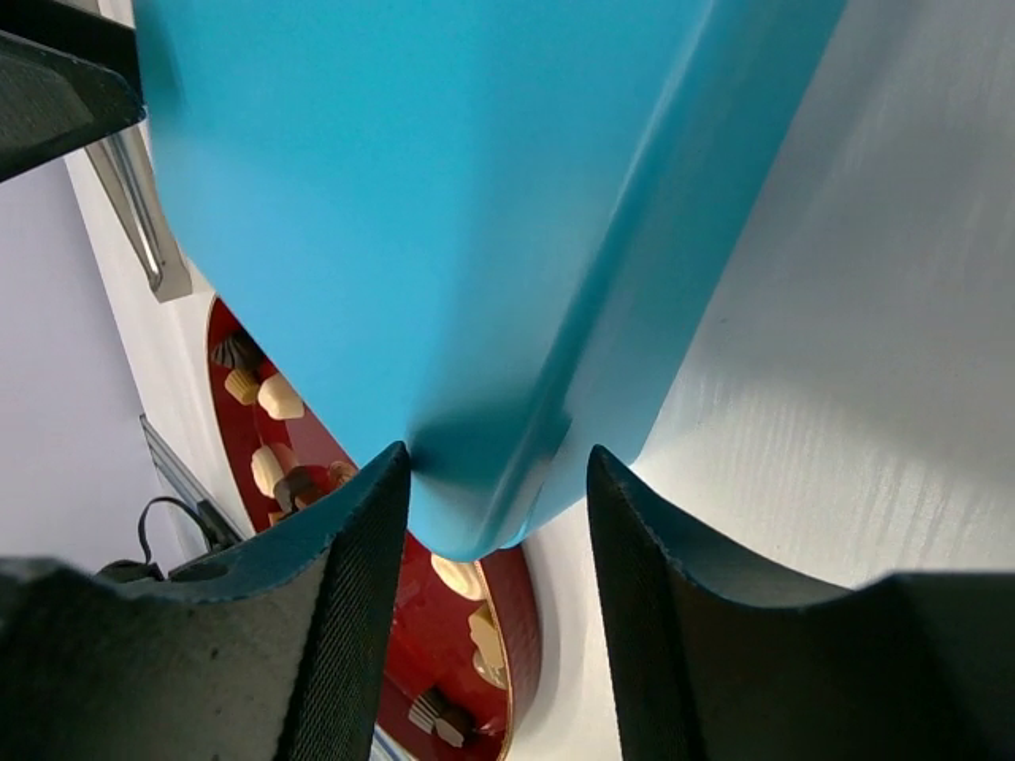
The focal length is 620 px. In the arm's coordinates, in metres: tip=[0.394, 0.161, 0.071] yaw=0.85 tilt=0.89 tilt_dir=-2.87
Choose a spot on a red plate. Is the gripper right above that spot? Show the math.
Red plate: at (432, 649)
Spot straight below the gripper: (498, 454)
Error right in the picture: about -0.124 m
Error up in the picture: about -0.214 m
Picture right, in the arm's axes = (cos(yaw), sin(yaw)) = (cos(0.85), sin(0.85)) = (0.660, 0.751)
Picture up, in the arm's axes = (-sin(yaw), cos(yaw)) = (-0.751, 0.660)
Move = error right * picture right + error up * picture up = -0.124 * (0.660, 0.751) + (-0.214) * (-0.751, 0.660) = (0.079, -0.234) m
New position = tip + move = (0.394, 0.161) + (0.079, -0.234) = (0.473, -0.073) m
Distance to move = sqrt(0.079^2 + (-0.234)^2) = 0.247 m
Lined up (within 0.02 m)? 0.247 >= 0.02, so no
